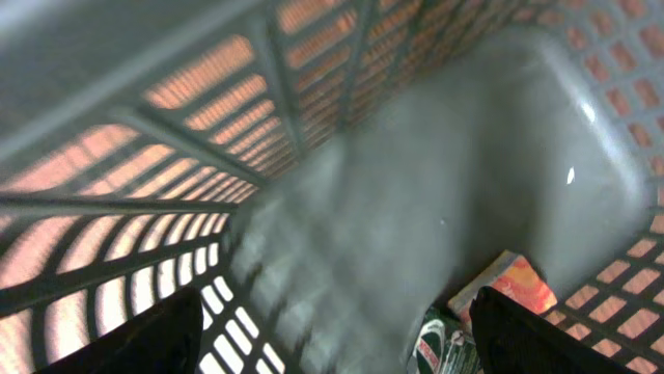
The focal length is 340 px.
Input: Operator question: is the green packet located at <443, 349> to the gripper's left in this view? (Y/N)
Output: N.
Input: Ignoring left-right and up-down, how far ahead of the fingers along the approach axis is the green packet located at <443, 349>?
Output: It's 11.5 cm.
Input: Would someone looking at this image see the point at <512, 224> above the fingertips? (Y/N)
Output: Y.
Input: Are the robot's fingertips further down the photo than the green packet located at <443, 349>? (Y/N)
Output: N.
